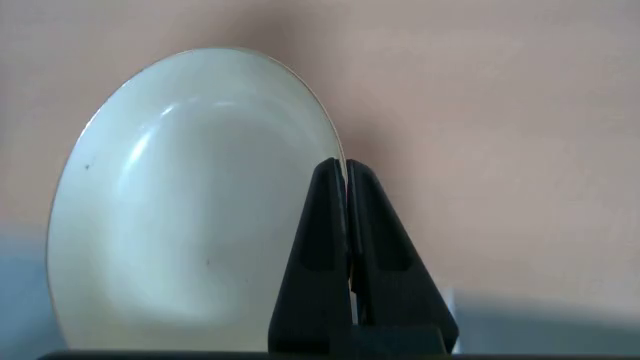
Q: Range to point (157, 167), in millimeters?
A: 175 millimeters.
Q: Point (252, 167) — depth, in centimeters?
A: 16.7 centimeters.
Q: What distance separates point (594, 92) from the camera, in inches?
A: 6.7 inches.
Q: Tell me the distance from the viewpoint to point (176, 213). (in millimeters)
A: 172 millimeters.
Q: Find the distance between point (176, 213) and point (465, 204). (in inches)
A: 5.9 inches.
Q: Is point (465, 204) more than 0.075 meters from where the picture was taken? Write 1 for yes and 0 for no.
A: 1
